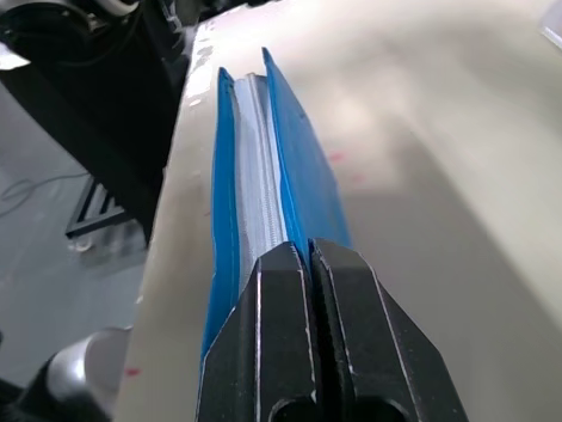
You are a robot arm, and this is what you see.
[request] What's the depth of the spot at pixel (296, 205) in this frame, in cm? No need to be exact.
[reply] Around 12 cm.
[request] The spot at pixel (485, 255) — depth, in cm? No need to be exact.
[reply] Around 20 cm.
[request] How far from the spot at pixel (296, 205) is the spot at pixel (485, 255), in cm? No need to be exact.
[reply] Around 11 cm.
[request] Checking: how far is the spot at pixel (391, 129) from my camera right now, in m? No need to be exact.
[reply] Around 0.29 m.
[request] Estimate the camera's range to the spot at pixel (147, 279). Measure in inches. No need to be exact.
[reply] Around 10 in.
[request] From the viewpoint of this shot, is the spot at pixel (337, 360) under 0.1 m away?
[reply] Yep.
